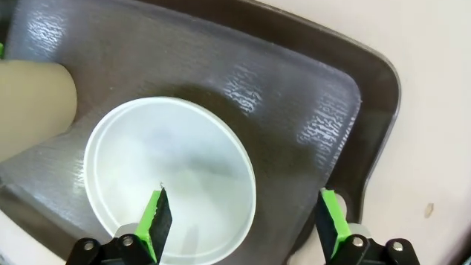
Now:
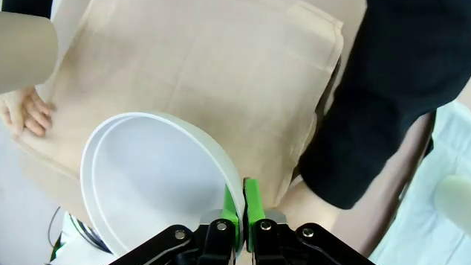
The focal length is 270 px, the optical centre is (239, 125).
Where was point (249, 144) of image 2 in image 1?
hidden
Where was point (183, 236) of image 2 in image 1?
on the gripper
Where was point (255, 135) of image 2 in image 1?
hidden
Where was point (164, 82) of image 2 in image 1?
[84, 138]
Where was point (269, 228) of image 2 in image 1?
on the gripper
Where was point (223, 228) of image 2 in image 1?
on the gripper
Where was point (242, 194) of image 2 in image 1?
moved
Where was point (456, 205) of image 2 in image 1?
out of view
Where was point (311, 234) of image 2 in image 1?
on the gripper
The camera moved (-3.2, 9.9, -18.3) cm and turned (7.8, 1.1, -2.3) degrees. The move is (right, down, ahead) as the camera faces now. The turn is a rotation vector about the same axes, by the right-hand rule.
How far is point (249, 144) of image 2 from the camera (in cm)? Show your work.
Match in image 1: hidden, so can't triangulate
Depth by eye ≈ 38.4 cm
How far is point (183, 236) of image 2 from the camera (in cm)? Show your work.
Match in image 1: it moves with the camera, so can't triangulate
Depth by eye ≈ 10.0 cm
